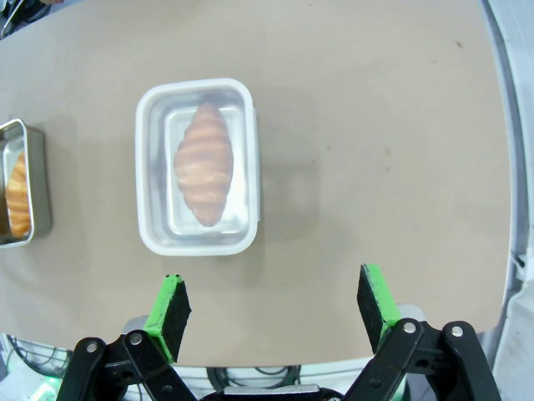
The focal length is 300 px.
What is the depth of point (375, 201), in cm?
37.0
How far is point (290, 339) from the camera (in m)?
0.384
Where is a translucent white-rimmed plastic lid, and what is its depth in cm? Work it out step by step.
Location: (171, 230)
Edges: (136, 168), (258, 166)
Size in pixels = sqrt((258 - 136)^2 + (168 - 166)^2) = 122 px
True size: about 15.1 cm
Depth = focal length * true size / size in pixels = 300 * 15.1 / 122 = 37.1 cm
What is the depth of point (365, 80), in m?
0.360
